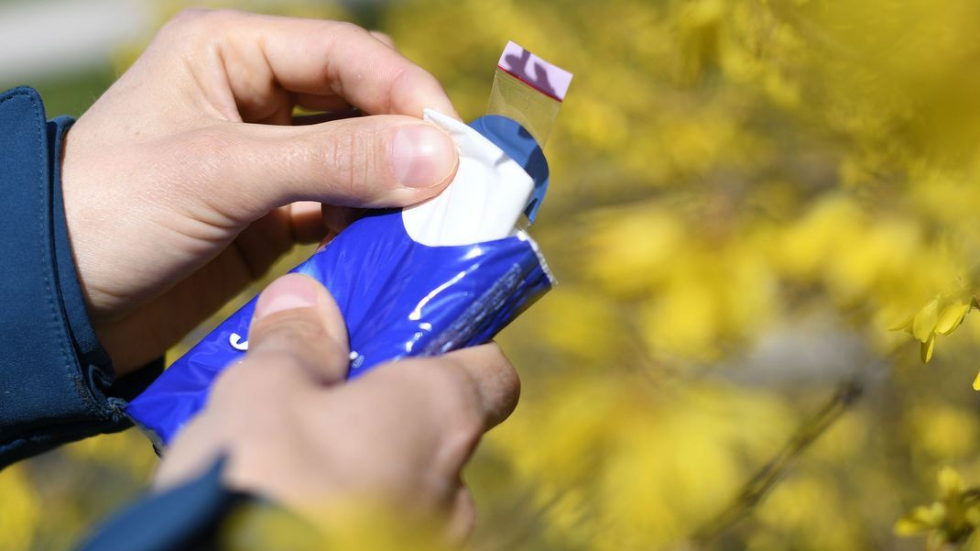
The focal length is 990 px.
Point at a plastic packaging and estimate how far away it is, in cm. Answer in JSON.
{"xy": [403, 272], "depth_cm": 25.1}
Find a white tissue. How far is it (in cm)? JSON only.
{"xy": [472, 193], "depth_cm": 25.2}
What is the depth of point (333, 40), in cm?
32.2
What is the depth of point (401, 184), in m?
0.265
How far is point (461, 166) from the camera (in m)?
0.259
